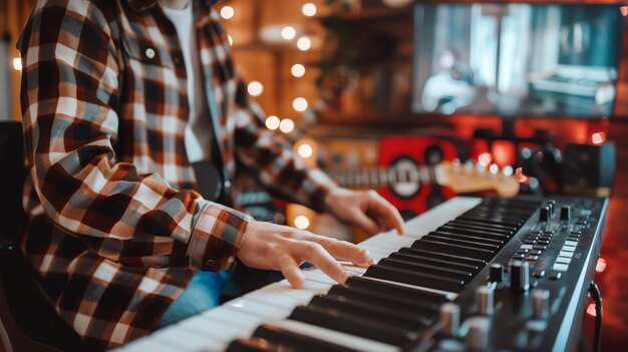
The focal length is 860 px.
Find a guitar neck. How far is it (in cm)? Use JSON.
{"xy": [383, 177], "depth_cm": 213.5}
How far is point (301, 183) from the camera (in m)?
1.367
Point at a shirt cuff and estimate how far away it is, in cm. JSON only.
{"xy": [217, 237], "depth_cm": 90.5}
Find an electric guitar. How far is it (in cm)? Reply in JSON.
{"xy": [421, 176], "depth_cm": 206.5}
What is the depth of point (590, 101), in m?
2.063
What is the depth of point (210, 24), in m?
1.376
